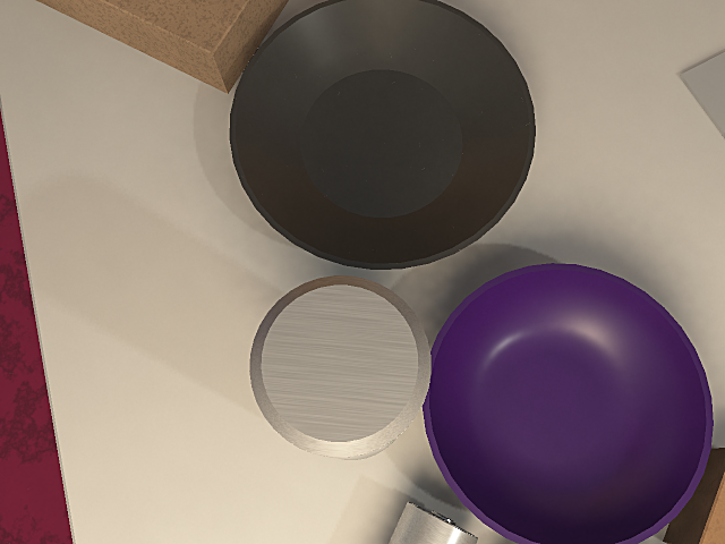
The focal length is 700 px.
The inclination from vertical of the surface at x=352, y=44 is 54°.
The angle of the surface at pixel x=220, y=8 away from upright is 90°.
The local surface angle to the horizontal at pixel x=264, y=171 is 38°.
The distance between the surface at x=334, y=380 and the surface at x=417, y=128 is 20 cm.
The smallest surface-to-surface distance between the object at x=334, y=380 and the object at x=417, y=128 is 3 cm.
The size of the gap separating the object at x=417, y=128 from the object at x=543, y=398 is 2 cm.
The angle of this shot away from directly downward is 15°.
